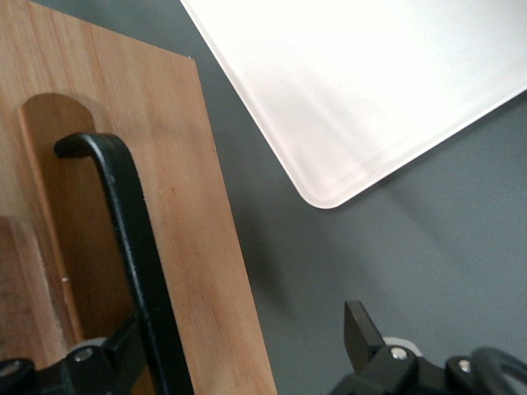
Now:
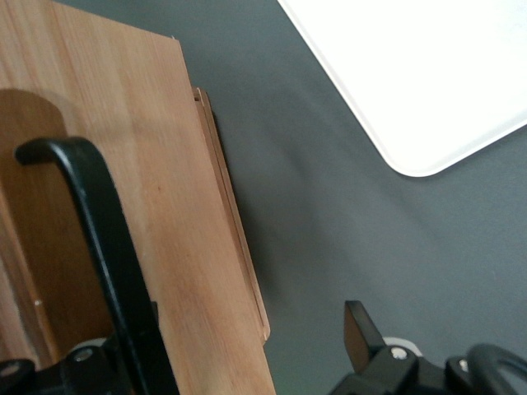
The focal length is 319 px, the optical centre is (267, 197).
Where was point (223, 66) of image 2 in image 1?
hidden
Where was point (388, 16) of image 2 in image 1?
[299, 75]
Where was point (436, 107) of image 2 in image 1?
[338, 150]
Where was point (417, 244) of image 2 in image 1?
[332, 266]
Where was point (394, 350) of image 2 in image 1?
on the gripper
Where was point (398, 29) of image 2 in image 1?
[307, 86]
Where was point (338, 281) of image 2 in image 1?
[273, 298]
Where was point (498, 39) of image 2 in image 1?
[378, 98]
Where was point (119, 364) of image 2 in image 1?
on the gripper
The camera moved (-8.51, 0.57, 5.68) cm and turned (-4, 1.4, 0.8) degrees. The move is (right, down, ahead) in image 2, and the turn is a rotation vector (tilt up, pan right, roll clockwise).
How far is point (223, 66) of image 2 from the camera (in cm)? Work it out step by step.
Match in image 1: hidden, so can't triangulate
Estimated depth ≈ 38.3 cm
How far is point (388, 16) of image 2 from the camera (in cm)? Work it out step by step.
Match in image 1: (299, 75)
Lens distortion: small
Without the rotation = (299, 75) rotated by (4, -1.4, -0.8) degrees = (290, 49)
Shift in x = 290 - 388 = -98 px
Pixels from centre = 290 - 267 = 23 px
Depth = (focal length × move right - pixels from centre × move ahead) / shift = (319 × (-8.51) - 23 × 5.68) / (-98) = (-2714.69 - 130.64) / (-98) = -2845.33 / (-98) = 29.0 cm
